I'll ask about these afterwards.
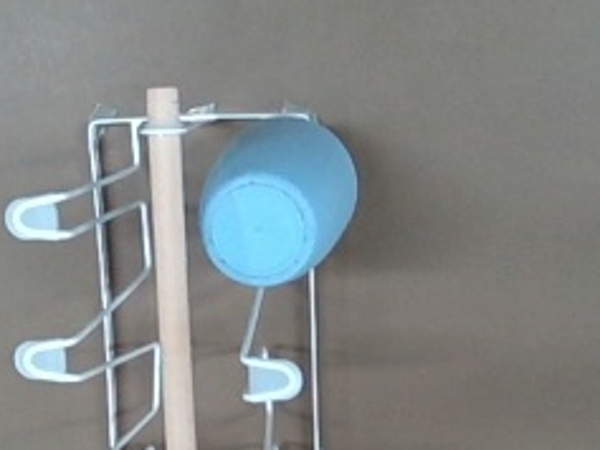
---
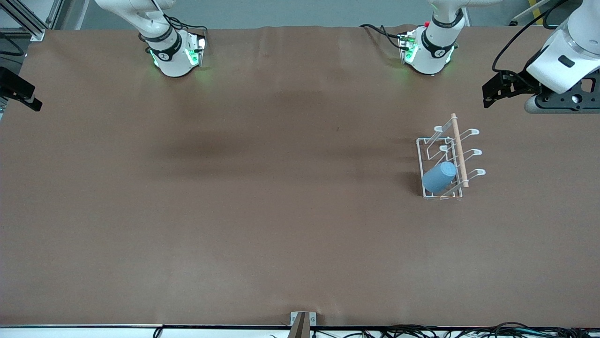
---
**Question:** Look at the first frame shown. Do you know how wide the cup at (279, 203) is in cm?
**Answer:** 6.7cm.

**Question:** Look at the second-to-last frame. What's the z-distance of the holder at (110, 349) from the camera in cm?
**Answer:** 61.7cm.

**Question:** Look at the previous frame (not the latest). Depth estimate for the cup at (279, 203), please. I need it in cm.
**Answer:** 43.3cm.

